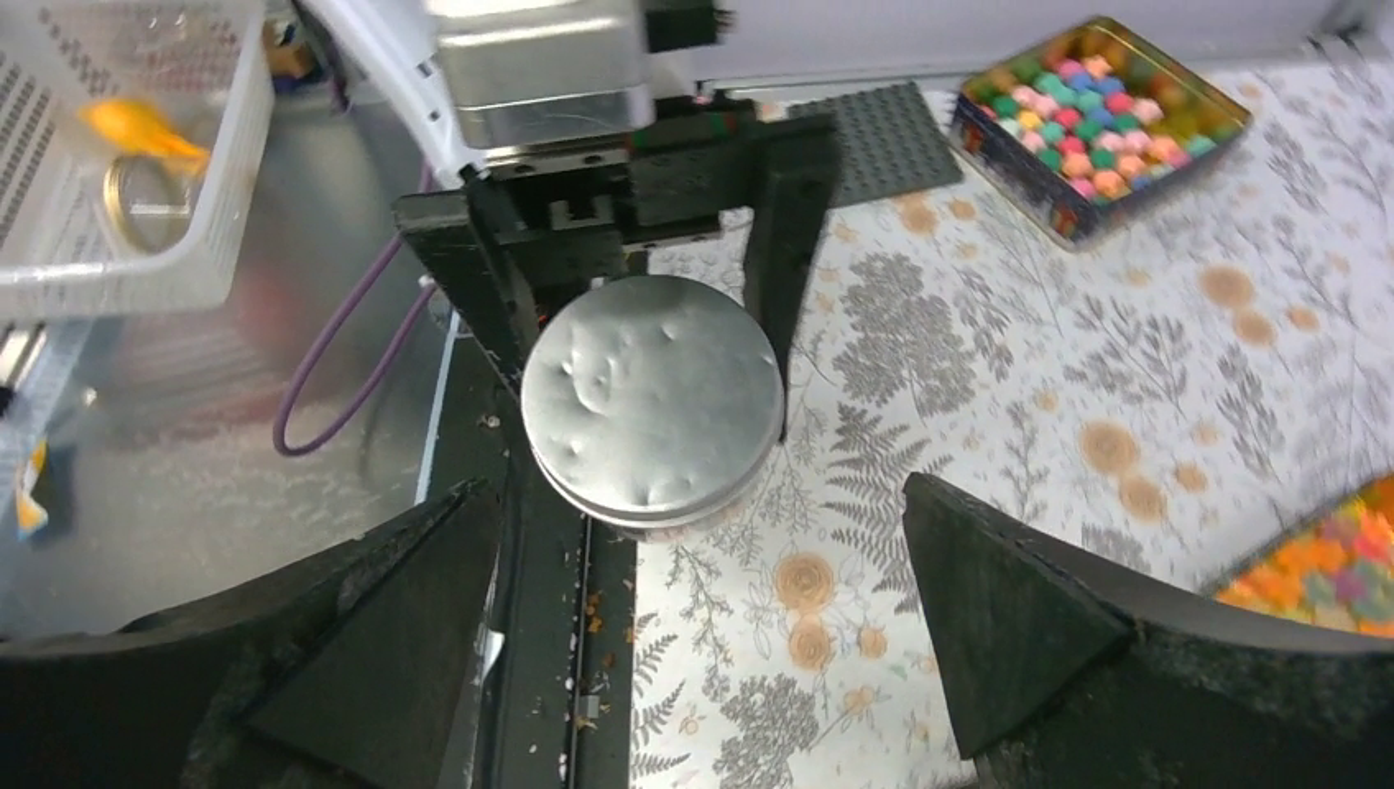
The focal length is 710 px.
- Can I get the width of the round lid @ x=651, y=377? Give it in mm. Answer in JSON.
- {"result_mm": 81}
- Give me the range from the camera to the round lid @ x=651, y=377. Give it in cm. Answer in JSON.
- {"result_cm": 22.8}
